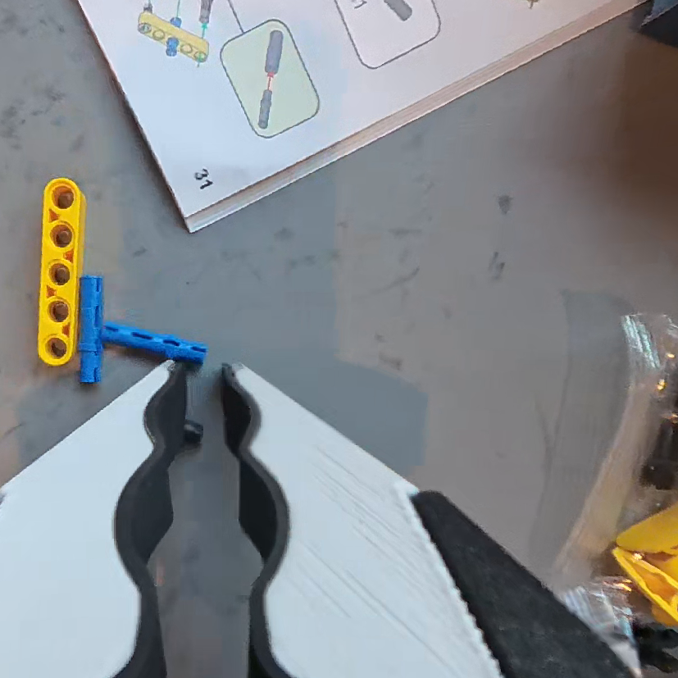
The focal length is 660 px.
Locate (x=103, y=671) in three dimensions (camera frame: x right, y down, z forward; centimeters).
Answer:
(-2.5, 3.5, 6.2)

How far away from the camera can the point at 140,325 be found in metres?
0.15

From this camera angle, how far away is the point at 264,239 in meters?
0.15

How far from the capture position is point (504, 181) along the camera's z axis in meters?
0.17

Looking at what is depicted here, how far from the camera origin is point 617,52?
0.554 ft

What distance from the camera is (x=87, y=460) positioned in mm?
96

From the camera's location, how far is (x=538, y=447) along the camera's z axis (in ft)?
0.55

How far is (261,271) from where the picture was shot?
0.15 m

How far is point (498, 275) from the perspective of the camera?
0.17 metres

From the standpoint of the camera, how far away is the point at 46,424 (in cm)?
14.5
